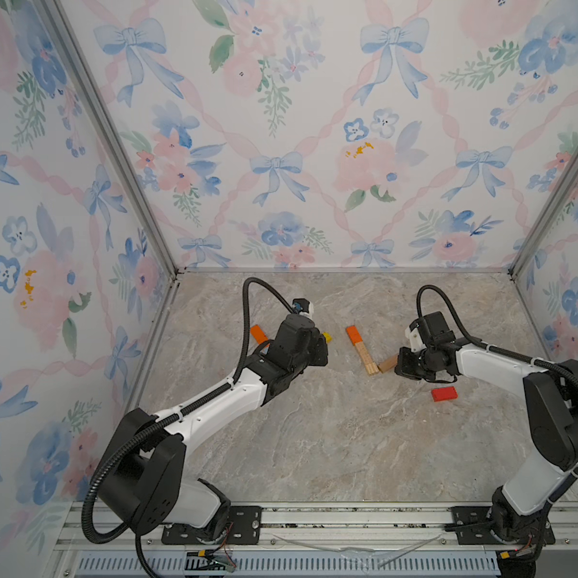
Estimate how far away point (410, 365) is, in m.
0.864
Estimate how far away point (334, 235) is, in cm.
116.1
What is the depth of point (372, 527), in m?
0.771
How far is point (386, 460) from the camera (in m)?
0.848
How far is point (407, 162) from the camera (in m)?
0.981
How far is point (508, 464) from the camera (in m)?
0.846
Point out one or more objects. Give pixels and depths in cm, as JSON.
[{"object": "orange rectangular block", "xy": [355, 336], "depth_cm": 105.9}, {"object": "red rectangular block", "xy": [445, 393], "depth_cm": 94.9}, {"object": "long natural wood block", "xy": [368, 361], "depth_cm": 100.3}]
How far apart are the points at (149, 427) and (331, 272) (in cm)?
87.0
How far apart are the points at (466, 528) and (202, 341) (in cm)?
80.9
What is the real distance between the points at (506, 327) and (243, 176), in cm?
89.2
